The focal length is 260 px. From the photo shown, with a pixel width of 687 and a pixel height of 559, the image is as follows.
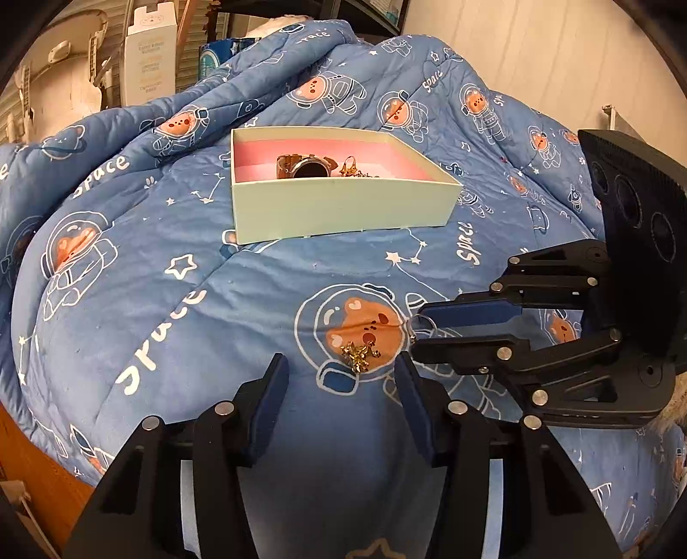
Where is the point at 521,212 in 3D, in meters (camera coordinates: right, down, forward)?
(0.277, -0.120, 0.328)

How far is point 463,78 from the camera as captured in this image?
352 mm

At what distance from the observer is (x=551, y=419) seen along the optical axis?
7.0cm

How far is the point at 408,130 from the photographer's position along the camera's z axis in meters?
0.373

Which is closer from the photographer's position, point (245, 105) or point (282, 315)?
point (282, 315)

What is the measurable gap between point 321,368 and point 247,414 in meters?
0.053

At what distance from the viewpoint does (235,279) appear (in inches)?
5.98

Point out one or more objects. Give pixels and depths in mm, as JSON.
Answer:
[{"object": "probably delicate gold charm", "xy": [359, 355], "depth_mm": 133}]

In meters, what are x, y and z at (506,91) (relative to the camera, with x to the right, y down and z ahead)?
(0.818, -0.991, 0.842)

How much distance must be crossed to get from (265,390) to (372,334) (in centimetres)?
7.2

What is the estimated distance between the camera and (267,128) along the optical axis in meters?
0.243

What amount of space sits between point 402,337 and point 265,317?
77 millimetres

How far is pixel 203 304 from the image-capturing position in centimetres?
13.3

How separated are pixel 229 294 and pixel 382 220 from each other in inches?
5.32

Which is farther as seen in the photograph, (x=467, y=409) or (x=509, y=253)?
(x=509, y=253)

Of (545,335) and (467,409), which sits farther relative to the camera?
(545,335)

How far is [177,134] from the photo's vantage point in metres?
0.228

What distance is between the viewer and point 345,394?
11.6cm
